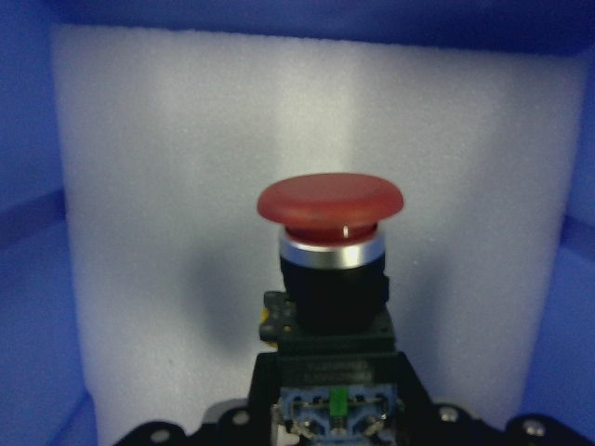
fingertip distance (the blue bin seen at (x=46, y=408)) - 10 centimeters
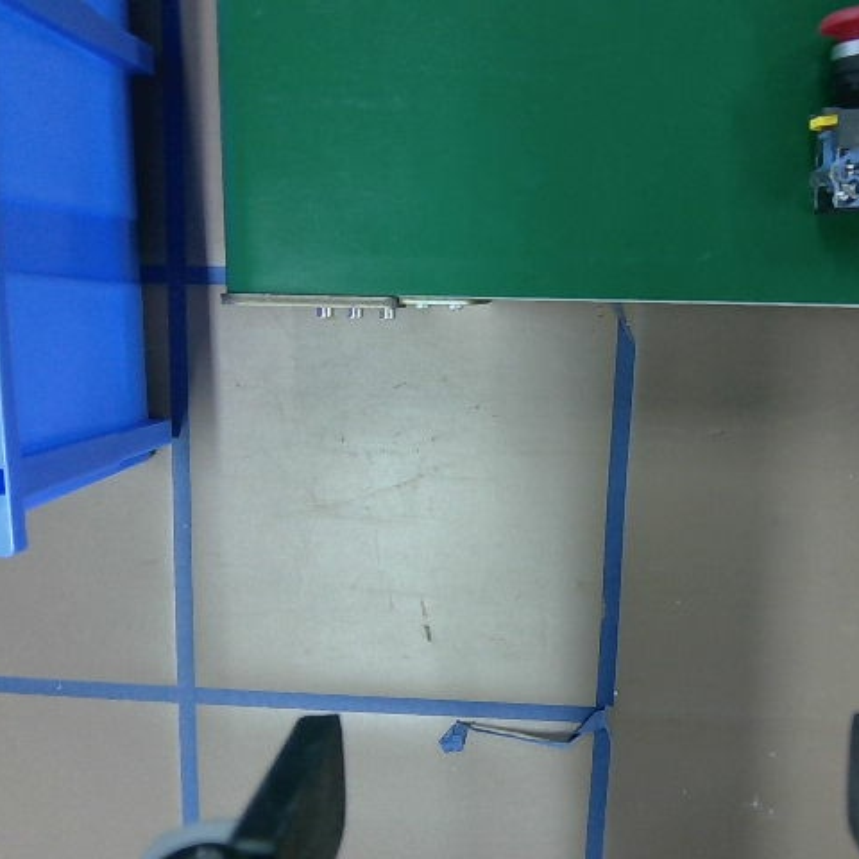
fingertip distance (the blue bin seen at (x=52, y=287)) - 32 centimeters
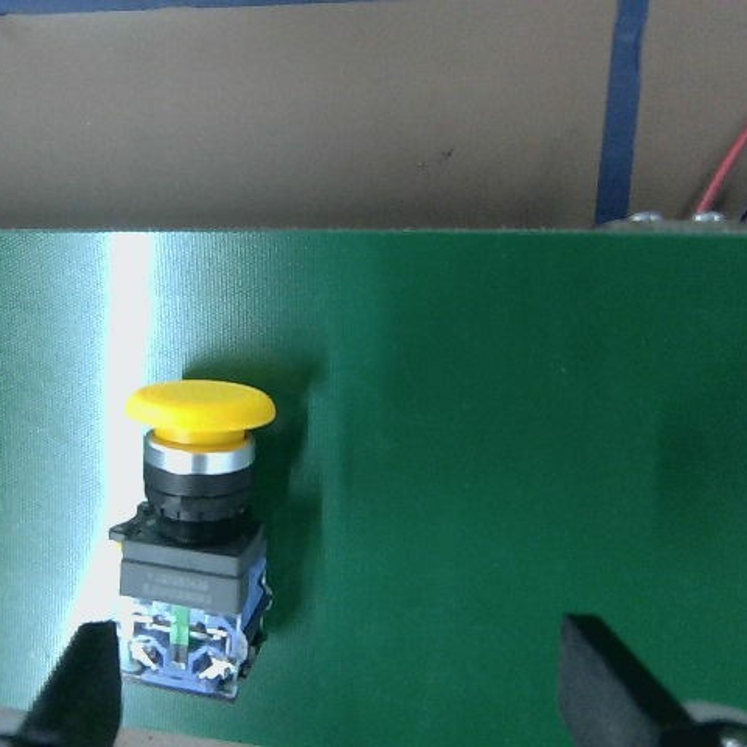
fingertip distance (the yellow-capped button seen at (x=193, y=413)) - 6 centimeters
